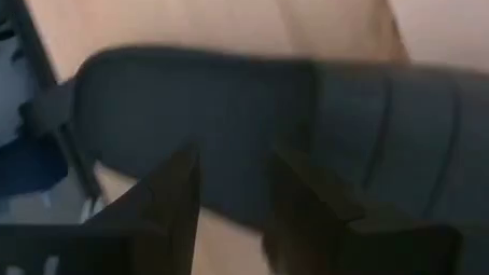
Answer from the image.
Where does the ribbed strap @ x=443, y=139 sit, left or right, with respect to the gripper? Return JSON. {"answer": "right"}
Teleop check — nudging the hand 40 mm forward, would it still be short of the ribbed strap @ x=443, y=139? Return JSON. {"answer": false}
